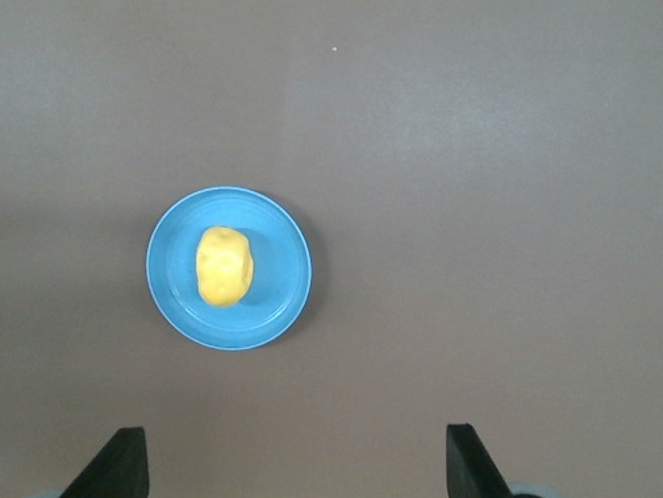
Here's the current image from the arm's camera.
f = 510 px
Input: In terms of actual size, which is smaller: the yellow potato or the light-blue plate located at (x=272, y=302)?
a: the light-blue plate
b: the yellow potato
Output: b: the yellow potato
Input: For the light-blue plate located at (x=272, y=302) to reach the location of the yellow potato located at (x=224, y=256), what distances along the camera's left/right, up/down and forward/back are needed?
a: left by 0.05 m / down by 0.06 m / back by 0.06 m
b: right by 0.05 m / down by 0.06 m / back by 0.06 m
c: right by 0.05 m / up by 0.06 m / back by 0.06 m
d: left by 0.05 m / up by 0.06 m / back by 0.06 m
Output: d: left by 0.05 m / up by 0.06 m / back by 0.06 m
